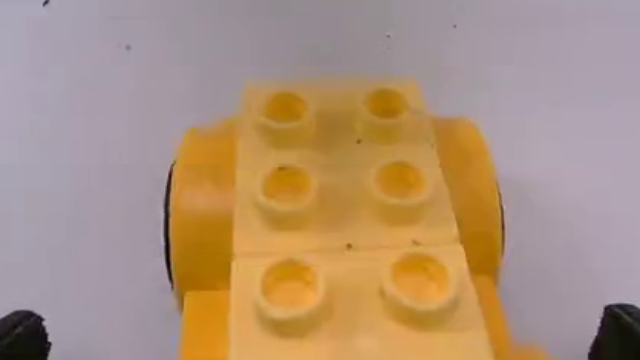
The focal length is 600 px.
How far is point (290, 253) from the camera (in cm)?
8.1
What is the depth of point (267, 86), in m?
0.106
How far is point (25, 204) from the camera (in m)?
0.138
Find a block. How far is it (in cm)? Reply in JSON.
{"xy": [337, 157], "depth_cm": 9.4}
